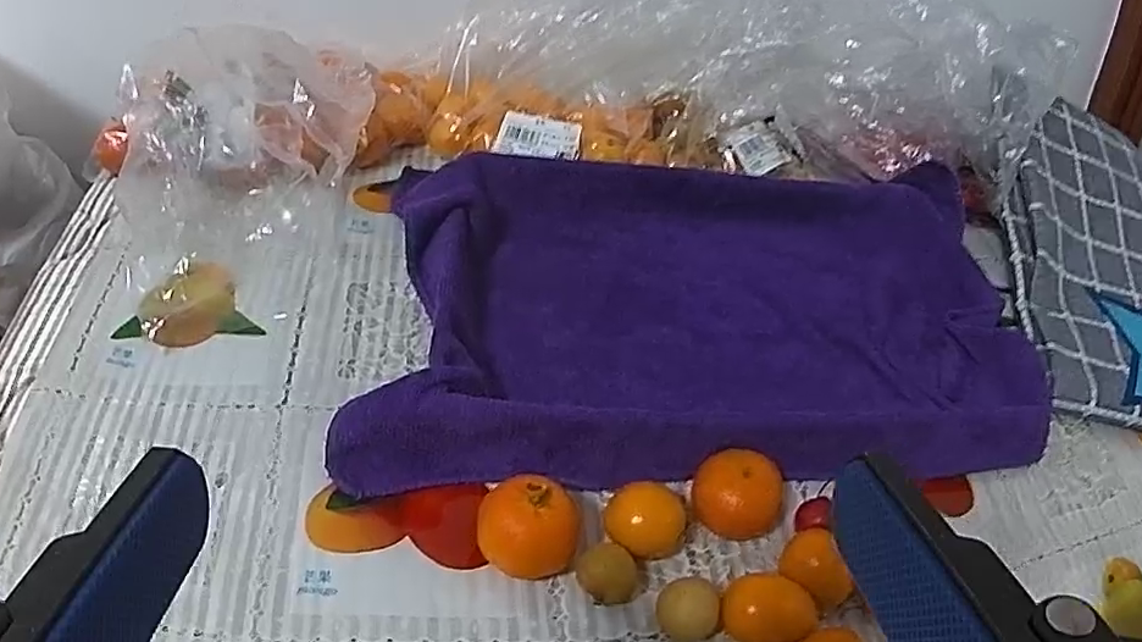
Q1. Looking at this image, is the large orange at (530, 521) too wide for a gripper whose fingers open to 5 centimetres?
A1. No

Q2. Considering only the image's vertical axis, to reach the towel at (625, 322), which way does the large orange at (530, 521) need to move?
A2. Up

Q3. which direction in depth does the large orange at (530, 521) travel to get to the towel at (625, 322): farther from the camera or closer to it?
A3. Farther

